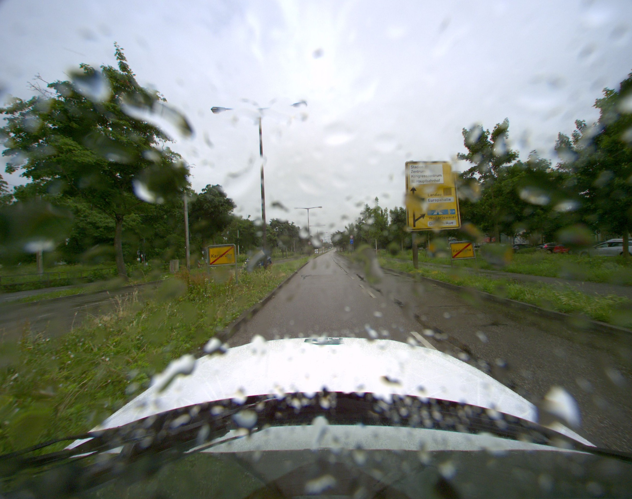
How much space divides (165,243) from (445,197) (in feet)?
135

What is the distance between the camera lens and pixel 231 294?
6.28 meters

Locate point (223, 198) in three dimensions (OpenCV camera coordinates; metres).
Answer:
(-10.83, -5.50, 26.38)

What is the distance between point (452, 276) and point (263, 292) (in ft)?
24.4

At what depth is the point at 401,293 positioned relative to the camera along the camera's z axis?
8108 mm

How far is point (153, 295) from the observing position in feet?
21.3

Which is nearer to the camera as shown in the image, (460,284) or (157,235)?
(460,284)

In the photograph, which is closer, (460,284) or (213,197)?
(460,284)

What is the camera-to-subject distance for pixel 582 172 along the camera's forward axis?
48.2 feet

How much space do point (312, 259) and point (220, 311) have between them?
34.7m

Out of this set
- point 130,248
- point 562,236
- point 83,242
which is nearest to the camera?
point 83,242

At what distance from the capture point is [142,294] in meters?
5.26

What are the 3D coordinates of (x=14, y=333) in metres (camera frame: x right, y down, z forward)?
(-3.85, 1.06, 2.97)

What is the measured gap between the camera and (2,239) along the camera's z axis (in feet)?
80.7

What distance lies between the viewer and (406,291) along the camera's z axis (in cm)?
850

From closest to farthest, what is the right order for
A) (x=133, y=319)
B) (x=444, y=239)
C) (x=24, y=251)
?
(x=133, y=319)
(x=444, y=239)
(x=24, y=251)

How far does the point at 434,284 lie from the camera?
973 centimetres

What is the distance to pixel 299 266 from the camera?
2067 centimetres

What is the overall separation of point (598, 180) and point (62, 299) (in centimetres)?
2964

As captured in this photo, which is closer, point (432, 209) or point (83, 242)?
point (432, 209)

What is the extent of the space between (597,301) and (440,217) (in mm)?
10110

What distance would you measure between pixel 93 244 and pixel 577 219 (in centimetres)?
5094

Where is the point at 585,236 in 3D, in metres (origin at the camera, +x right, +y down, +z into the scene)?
(37.94, -1.62, 33.90)
